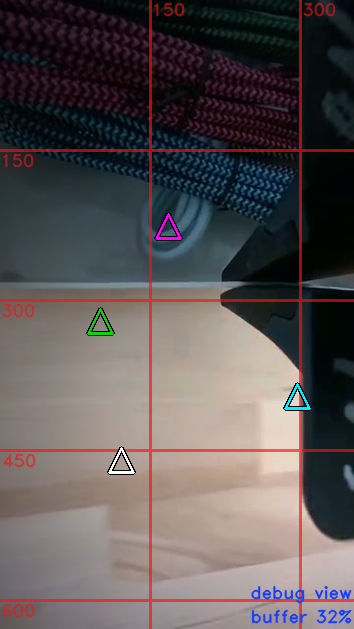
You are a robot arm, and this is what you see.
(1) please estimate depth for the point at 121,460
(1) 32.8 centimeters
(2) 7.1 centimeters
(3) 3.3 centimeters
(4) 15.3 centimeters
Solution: 4
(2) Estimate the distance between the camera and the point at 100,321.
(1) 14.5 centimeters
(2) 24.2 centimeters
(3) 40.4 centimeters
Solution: 1
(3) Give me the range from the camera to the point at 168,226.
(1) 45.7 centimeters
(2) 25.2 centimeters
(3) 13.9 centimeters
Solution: 3
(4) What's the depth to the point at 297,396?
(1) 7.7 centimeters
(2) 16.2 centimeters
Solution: 2
